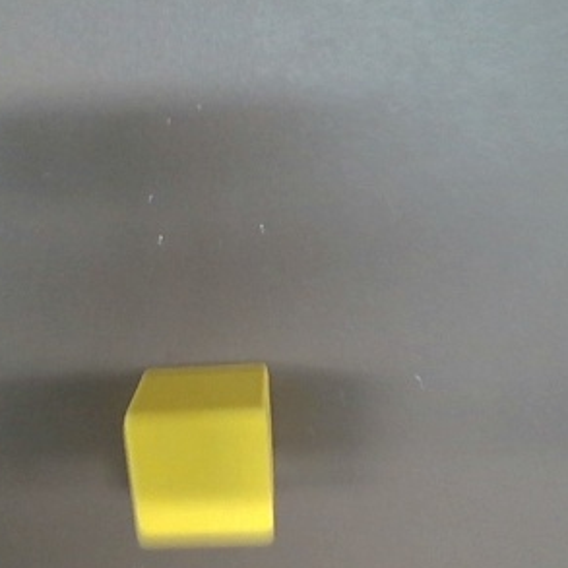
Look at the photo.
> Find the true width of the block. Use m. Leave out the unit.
0.052
